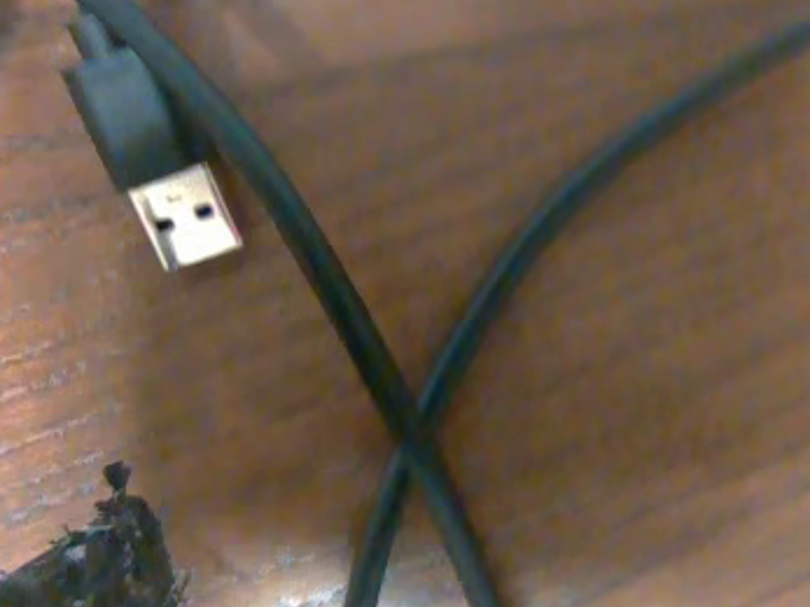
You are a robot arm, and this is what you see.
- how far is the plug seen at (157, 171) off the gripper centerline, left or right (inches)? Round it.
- Left by 2 inches.
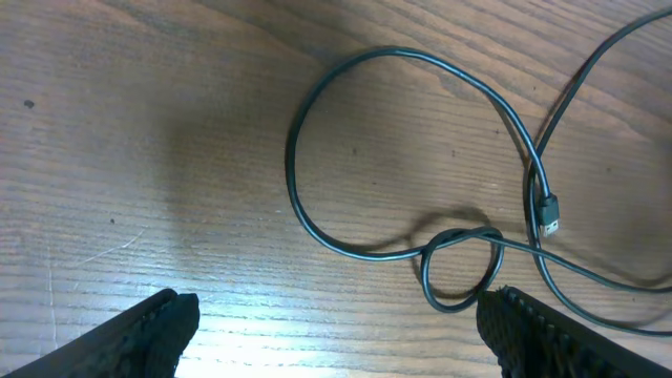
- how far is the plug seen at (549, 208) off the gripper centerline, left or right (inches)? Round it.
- Right by 6 inches.
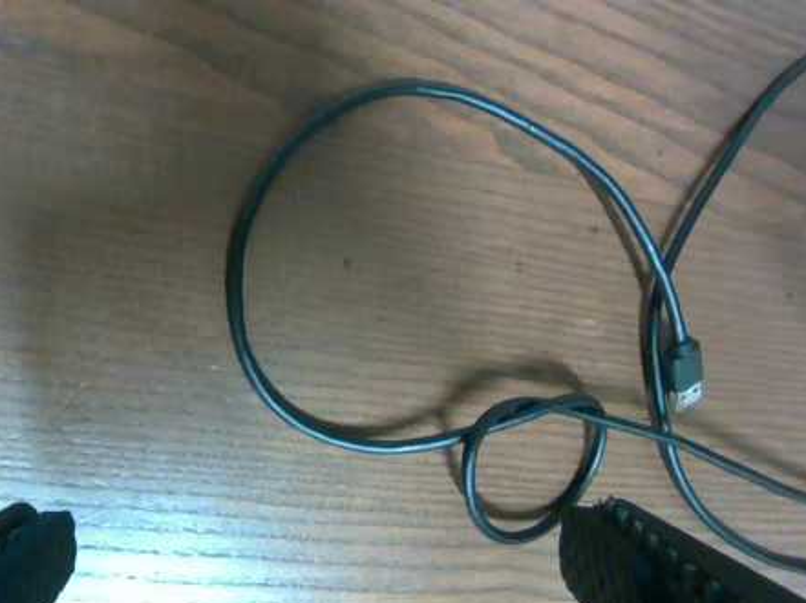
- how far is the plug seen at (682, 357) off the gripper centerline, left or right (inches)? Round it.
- Right by 6 inches.
